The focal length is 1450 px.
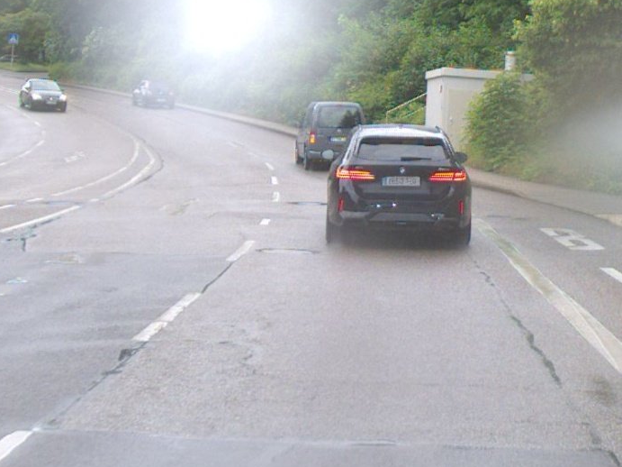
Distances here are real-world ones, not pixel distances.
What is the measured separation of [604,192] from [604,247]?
12797 mm

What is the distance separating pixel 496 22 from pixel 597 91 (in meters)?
22.1

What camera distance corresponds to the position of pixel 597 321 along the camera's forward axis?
11916mm

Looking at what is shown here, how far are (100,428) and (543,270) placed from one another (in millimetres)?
10053

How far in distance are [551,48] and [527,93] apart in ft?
19.6

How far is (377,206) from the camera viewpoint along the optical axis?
1774 centimetres

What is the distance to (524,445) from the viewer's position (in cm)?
726

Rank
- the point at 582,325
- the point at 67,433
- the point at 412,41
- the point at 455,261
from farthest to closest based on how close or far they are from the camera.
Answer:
the point at 412,41, the point at 455,261, the point at 582,325, the point at 67,433

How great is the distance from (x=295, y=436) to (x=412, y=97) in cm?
4957

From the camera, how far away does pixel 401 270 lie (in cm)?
1594

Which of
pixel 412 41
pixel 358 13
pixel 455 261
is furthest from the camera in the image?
pixel 358 13

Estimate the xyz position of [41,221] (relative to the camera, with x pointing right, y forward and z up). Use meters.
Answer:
(-4.08, 22.80, 0.19)

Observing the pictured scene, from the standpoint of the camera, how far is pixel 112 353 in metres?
9.85

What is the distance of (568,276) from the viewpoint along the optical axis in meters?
15.6

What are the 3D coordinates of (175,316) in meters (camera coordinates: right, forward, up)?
(-1.08, 11.98, -0.64)

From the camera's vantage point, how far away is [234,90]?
7907 centimetres

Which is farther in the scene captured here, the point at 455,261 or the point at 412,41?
the point at 412,41

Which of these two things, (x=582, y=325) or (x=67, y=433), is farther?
(x=582, y=325)

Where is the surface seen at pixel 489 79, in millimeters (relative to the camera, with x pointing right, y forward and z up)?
(5920, 47993, 4875)

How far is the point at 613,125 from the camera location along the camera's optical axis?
1504 inches

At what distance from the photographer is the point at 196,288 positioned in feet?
45.8

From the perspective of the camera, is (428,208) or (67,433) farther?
(428,208)

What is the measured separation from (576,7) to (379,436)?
95.1ft
